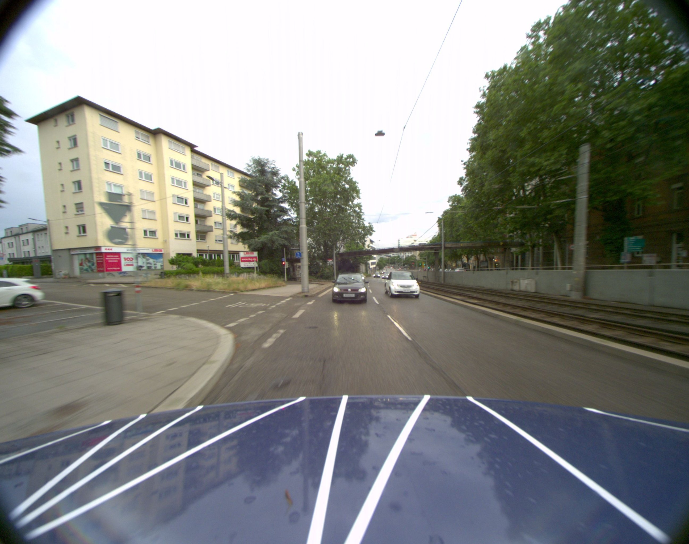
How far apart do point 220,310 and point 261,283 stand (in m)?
10.5

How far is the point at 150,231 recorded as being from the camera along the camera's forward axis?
3583 centimetres

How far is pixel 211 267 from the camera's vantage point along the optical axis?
33.7m

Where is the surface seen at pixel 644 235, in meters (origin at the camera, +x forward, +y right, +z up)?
(22.13, 27.31, 3.57)

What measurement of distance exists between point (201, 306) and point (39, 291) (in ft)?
26.4

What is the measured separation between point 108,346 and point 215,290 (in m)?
12.1

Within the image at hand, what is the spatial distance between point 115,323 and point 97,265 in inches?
1383

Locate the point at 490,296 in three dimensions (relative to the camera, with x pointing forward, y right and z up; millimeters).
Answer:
(15888, 9469, -1459)

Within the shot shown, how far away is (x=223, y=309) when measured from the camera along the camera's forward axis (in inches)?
423

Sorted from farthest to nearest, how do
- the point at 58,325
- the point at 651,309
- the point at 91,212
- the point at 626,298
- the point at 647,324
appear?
the point at 91,212 > the point at 626,298 > the point at 651,309 > the point at 58,325 > the point at 647,324

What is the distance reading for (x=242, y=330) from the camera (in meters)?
7.07

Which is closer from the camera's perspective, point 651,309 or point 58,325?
point 58,325

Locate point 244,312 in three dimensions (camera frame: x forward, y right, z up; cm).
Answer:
(989, -416, -156)

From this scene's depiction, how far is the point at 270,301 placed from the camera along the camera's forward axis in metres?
12.9

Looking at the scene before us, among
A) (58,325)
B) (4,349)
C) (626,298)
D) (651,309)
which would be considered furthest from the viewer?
(626,298)

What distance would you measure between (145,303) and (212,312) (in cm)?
565

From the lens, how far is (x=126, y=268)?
32.9 meters

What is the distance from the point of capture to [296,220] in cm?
4062

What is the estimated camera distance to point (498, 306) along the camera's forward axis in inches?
476

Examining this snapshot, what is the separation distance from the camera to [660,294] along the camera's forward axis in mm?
9442

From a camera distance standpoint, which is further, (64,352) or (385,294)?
(385,294)

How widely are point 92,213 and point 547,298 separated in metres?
47.0
